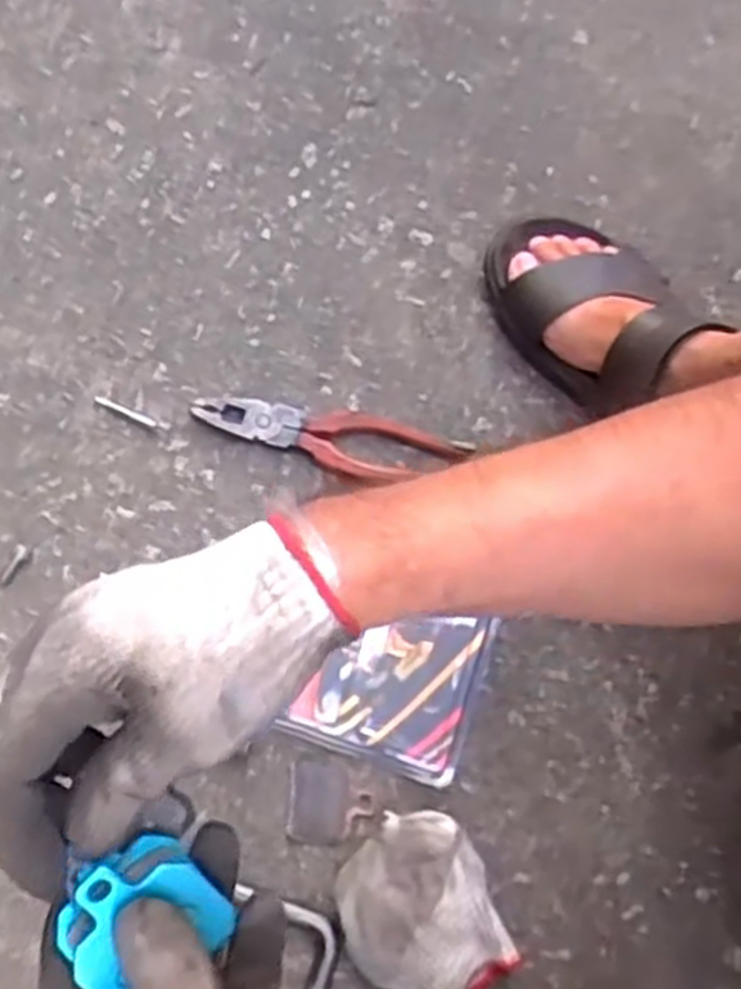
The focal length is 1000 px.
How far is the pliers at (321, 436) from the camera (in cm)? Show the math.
Edges: (218, 399), (456, 463)
Real span parallel to the image plane ≈ 17.0 cm
Apparent span = √((456 - 218)² + (463 - 399)²) = 246 px
Depth = focal length × real span / apparent span = 1000 × 17.0 / 246 = 69.1 cm
